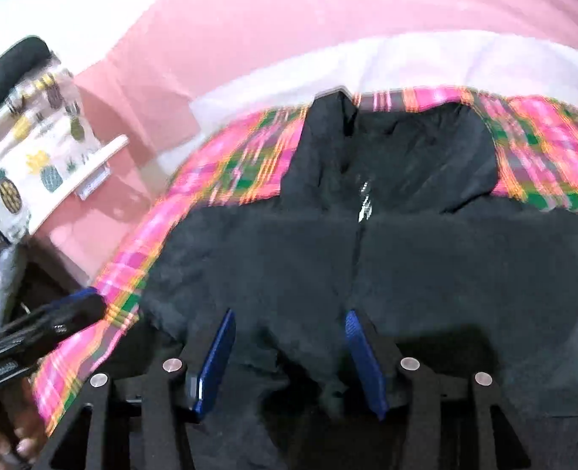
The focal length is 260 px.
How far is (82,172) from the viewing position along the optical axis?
0.501 m

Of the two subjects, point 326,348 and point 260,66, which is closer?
point 326,348

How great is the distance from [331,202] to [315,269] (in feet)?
0.348

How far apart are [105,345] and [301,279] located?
0.301m

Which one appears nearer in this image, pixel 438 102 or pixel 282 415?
pixel 282 415

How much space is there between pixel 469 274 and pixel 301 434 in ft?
0.515

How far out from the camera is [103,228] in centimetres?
57.7

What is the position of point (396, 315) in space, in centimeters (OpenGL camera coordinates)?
(7.0, -5.2, -15.5)

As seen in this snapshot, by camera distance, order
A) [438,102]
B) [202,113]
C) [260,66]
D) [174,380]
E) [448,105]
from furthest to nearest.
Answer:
[202,113]
[260,66]
[438,102]
[448,105]
[174,380]

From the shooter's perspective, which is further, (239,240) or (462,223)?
(239,240)

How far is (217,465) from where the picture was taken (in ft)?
0.388

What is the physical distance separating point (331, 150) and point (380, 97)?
1.173 feet

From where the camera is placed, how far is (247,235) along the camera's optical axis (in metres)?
0.254

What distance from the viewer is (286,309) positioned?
18.9cm

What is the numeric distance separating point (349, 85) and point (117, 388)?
0.736 metres

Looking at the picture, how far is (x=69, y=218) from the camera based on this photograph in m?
0.477

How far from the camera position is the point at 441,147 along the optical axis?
235mm

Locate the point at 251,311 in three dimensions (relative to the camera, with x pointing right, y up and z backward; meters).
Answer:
(-0.030, -0.060, -0.198)

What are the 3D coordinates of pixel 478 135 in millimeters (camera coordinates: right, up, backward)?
(208, 112, -216)

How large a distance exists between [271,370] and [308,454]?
6.9 cm

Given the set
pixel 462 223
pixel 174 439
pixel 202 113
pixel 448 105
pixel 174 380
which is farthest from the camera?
pixel 202 113

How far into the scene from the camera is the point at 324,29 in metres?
0.509

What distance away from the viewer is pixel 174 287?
10.15 inches
